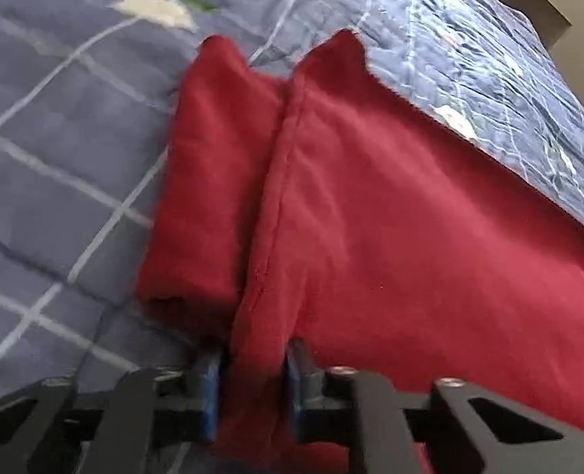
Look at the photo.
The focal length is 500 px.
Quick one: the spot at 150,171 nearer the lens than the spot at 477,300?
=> Yes.
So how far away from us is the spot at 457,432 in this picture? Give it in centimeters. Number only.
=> 8.1
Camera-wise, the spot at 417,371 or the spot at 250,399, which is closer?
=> spot at 250,399
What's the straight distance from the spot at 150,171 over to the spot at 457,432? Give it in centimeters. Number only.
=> 16.6
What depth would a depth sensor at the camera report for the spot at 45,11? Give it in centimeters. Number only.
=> 22.6
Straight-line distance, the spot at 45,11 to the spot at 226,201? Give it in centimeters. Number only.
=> 15.8
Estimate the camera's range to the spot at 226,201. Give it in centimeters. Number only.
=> 18.6
